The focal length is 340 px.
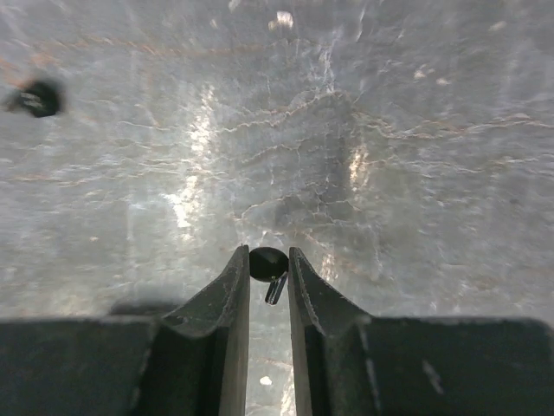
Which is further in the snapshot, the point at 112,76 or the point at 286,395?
the point at 286,395

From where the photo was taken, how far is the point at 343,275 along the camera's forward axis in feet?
0.60

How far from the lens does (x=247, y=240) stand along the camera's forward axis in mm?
184

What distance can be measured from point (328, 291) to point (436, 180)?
0.324ft

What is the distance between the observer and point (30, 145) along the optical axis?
180mm

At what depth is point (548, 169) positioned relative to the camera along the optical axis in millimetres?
155

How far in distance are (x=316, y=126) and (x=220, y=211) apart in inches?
2.61

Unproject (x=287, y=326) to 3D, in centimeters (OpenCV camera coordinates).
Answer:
(0.7, 6.9, 19.9)

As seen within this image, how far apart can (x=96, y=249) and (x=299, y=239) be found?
119 millimetres

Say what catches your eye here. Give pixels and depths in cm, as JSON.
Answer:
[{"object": "little stem", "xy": [274, 289], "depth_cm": 16.1}, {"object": "loose earbud", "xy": [39, 97], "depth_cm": 16.4}, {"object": "tiny black earbud", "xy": [267, 263], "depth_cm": 15.2}]

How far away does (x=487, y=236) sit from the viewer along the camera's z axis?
0.551 ft

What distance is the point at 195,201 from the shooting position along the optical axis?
18.0cm

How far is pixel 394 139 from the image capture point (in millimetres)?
158

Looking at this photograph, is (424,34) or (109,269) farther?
(109,269)

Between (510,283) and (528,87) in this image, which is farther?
(510,283)

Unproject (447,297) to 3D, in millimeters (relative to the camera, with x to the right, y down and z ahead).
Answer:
(93, 48, 181)

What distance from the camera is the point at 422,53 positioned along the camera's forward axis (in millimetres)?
146

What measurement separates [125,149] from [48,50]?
0.06 m
